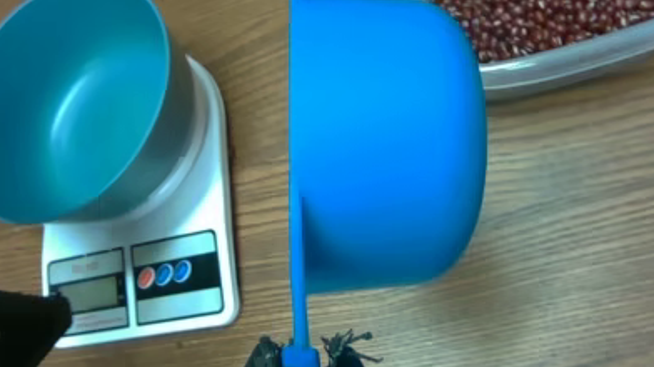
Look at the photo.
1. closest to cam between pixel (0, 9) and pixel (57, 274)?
Pixel (57, 274) is nearer the lens.
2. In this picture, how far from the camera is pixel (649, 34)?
The camera is 26.3 centimeters from pixel (649, 34).
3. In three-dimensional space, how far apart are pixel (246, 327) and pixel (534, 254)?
They're about 18.8 centimeters apart.
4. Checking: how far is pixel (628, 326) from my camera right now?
About 29.5 centimeters.
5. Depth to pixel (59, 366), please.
39.6 centimeters, roughly.
